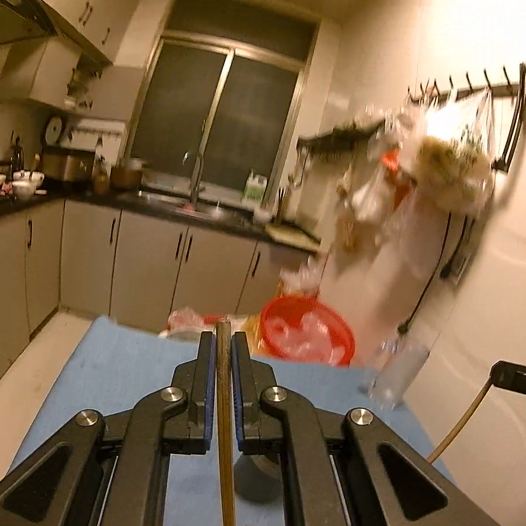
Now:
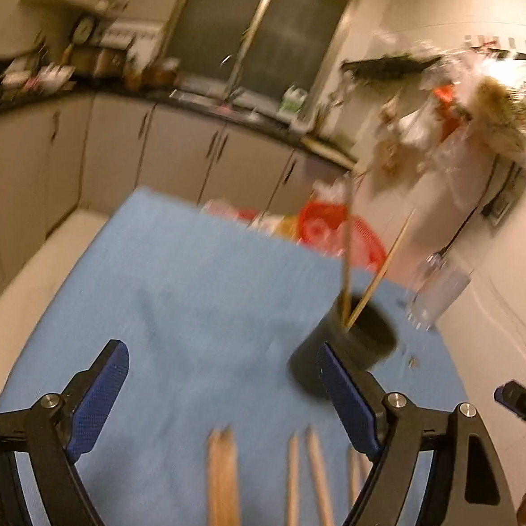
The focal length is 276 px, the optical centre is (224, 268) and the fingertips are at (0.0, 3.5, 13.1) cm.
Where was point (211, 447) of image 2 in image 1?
out of view
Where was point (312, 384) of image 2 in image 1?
[246, 494]
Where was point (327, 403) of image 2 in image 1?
[263, 506]
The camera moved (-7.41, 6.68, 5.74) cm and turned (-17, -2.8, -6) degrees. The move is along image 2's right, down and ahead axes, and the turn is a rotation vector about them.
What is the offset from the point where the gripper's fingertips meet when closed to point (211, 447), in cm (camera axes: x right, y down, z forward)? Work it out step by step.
Match in image 1: out of view, so can't triangulate
Depth by eye ≈ 19.2 cm
Right of the camera ≈ -1.0 cm
Down from the camera ≈ 14.7 cm
Offset = (right, down, depth) - fingertips = (-1.0, 14.7, 19.2) - (0.0, 3.5, 13.1) = (-1.0, 11.2, 6.1) cm
Between the fingers? no
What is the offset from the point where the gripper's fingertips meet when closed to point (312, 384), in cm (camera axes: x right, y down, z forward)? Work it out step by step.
Match in image 1: (246, 494)
Lens distortion: too large to triangulate
Depth by eye ≈ 25.7 cm
Right of the camera ≈ 9.1 cm
Down from the camera ≈ 12.0 cm
Offset = (right, down, depth) - fingertips = (9.1, 12.0, 25.7) - (0.0, 3.5, 13.1) = (9.1, 8.5, 12.6) cm
Between the fingers? no
